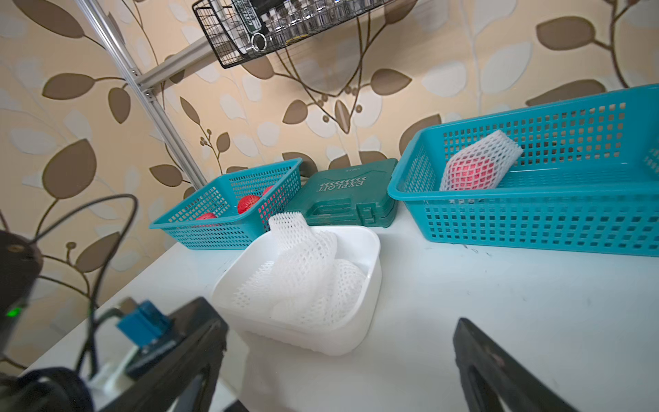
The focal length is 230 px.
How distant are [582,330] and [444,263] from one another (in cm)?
14.0

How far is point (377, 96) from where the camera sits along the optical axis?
0.514 metres

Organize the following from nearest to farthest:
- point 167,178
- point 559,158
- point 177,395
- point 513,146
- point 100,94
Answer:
point 177,395, point 513,146, point 559,158, point 100,94, point 167,178

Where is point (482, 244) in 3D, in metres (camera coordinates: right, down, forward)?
(0.207, 0.055, 0.324)

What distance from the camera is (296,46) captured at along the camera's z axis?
1.693 ft

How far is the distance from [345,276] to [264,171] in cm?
47.2

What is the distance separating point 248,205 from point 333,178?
240 millimetres

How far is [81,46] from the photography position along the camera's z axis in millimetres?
609

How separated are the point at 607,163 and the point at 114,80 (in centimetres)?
114.5

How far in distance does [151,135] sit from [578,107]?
1.044m

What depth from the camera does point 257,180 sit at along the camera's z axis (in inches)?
27.76

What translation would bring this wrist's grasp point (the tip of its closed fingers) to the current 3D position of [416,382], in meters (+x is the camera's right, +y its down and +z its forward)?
(0.080, 0.115, 0.132)

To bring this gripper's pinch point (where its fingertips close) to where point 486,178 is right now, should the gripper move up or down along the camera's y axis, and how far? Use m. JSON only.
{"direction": "up", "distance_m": 0.086}

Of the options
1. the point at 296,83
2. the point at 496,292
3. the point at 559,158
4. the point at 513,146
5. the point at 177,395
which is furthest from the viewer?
the point at 296,83

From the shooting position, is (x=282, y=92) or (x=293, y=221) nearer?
(x=293, y=221)

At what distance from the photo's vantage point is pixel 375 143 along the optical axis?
57.0cm

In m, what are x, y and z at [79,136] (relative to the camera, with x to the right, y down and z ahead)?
(-0.660, -0.156, 0.594)

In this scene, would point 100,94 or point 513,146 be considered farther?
point 100,94

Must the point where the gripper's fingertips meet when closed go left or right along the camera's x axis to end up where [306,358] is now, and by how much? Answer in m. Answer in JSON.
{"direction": "left", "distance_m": 0.036}

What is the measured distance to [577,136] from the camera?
37.6cm

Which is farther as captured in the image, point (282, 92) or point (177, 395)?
point (282, 92)

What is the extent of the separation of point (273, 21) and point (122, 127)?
0.611 metres

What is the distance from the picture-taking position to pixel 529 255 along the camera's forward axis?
295 millimetres

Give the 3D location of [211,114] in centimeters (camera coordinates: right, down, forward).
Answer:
(-37.3, -24.6, 69.4)

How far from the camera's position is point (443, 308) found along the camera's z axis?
27.8 centimetres

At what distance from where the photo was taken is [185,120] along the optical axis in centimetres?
74.2

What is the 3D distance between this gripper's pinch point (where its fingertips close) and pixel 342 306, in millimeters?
197
